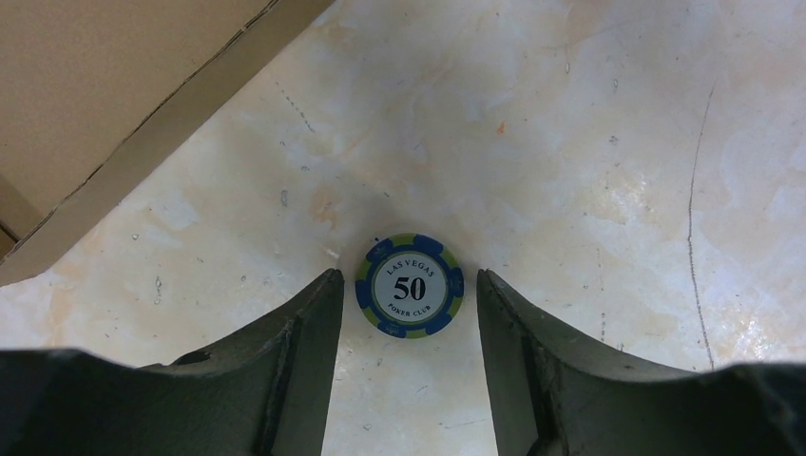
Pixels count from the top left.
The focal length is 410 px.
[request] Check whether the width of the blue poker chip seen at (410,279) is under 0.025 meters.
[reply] no
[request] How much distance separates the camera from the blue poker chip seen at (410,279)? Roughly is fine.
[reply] Around 15 centimeters.
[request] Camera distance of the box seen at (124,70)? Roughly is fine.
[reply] Looks like 14 centimeters.
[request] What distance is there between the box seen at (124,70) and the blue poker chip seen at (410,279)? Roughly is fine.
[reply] Looks like 12 centimeters.
